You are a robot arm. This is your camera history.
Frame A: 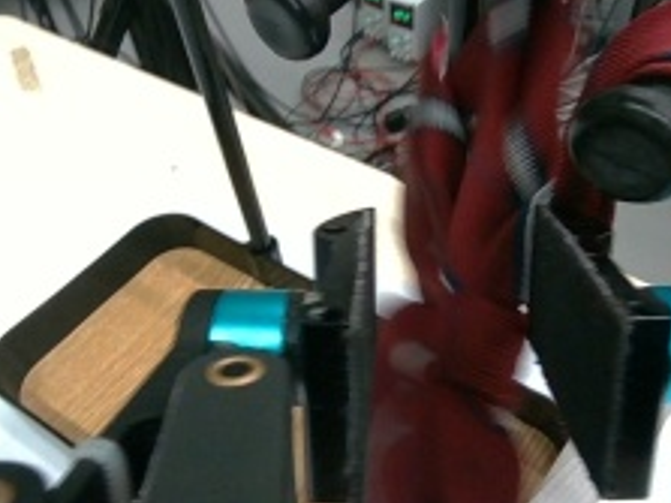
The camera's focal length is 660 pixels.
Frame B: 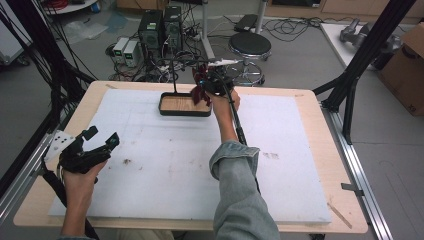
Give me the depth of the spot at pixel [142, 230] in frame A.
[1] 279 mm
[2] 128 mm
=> 1
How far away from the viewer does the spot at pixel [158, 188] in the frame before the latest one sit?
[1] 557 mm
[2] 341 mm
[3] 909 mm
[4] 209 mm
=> 2
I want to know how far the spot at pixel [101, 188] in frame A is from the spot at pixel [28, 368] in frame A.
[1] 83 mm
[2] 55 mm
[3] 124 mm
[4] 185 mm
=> 3
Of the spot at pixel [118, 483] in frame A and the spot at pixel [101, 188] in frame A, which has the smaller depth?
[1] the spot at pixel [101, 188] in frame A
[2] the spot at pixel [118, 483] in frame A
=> 2
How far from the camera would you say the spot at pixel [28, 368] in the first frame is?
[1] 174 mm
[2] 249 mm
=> 2
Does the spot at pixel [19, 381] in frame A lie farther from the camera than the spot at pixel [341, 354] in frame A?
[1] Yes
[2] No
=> 1
